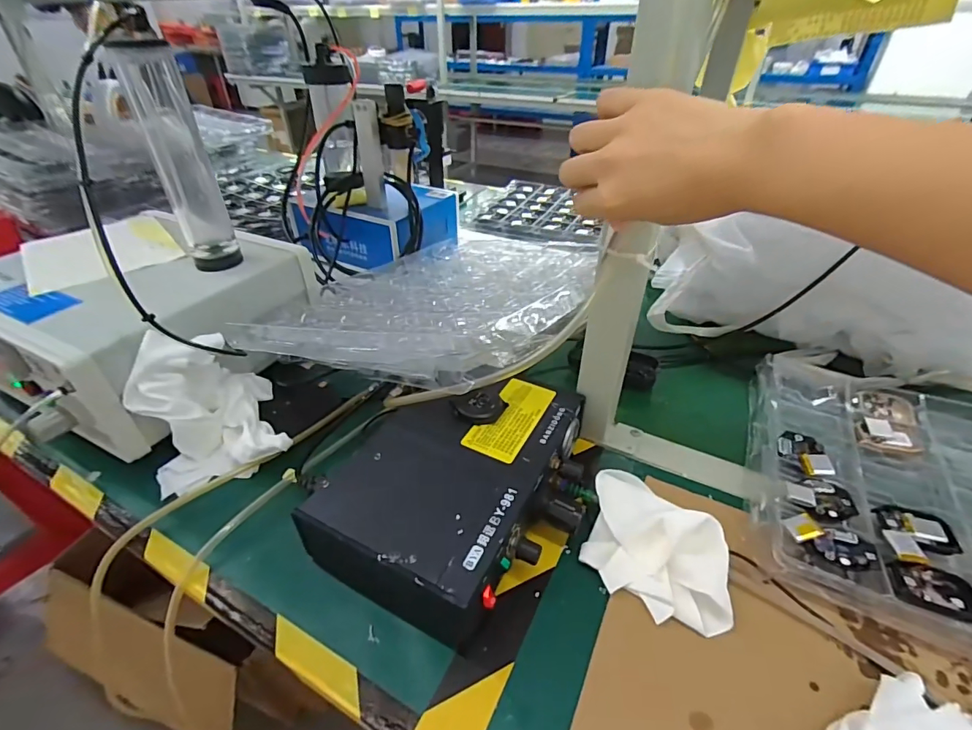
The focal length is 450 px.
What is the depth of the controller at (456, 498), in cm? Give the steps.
Edges: (575, 394), (371, 601)
Real span ≈ 25.8 cm
Span in the image = √((575 - 371)² + (601 - 394)²) = 291 px
Depth = focal length · real span / span in the image = 450 · 25.8 / 291 = 39.9 cm
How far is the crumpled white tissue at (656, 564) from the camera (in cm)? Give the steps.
Edges: (581, 546), (733, 625)
Real span ≈ 13.9 cm
Span in the image = √((733 - 581)² + (625 - 546)²) = 171 px
Depth = focal length · real span / span in the image = 450 · 13.9 / 171 = 36.6 cm
